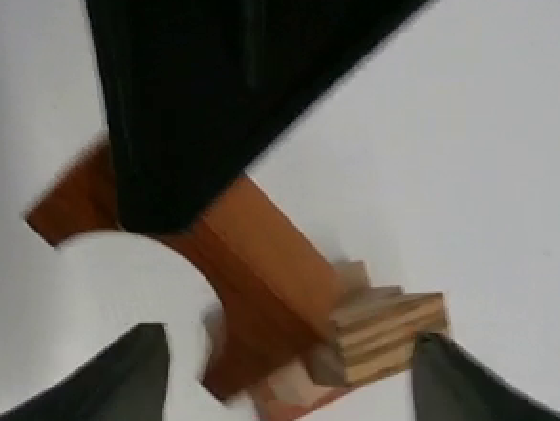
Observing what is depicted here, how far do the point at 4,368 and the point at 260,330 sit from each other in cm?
19.7

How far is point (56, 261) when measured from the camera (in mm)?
329

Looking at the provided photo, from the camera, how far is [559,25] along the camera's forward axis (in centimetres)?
50.7

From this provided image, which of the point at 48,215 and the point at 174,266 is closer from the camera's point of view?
the point at 48,215

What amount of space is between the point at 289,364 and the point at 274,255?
0.93 inches

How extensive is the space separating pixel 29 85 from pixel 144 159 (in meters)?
0.225

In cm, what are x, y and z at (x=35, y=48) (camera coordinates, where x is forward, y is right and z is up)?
(33.7, -10.8, 7.1)

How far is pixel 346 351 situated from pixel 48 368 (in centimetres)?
12.8

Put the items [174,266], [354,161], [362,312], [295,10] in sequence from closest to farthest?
[295,10]
[362,312]
[174,266]
[354,161]

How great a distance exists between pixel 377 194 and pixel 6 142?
0.195 metres

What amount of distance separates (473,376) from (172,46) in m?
0.069

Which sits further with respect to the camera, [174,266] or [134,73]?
[174,266]

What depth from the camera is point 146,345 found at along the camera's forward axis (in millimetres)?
134

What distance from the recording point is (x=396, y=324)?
0.322 meters

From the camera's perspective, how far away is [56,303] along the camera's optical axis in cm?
32.7

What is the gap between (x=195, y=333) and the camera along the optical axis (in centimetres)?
35.5

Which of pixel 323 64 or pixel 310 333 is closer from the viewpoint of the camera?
pixel 323 64

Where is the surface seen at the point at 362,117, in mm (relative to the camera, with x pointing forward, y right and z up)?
(418, 45, 51)

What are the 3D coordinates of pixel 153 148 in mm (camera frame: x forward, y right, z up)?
(130, -22, 11)

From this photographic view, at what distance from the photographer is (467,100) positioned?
458 millimetres

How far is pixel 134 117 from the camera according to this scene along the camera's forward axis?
126 mm

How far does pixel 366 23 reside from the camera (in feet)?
0.383

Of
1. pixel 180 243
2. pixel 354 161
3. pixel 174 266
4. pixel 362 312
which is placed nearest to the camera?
pixel 180 243
